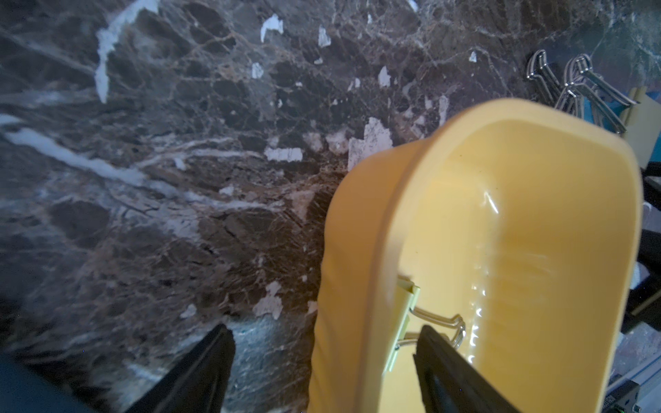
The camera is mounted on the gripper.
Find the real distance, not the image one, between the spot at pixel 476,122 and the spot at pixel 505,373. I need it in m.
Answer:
0.187 meters
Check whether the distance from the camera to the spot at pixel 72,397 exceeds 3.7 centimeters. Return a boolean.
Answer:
true
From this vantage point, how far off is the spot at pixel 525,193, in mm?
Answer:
139 millimeters
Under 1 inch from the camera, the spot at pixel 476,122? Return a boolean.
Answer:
false
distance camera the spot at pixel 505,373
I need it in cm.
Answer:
16.3 centimeters
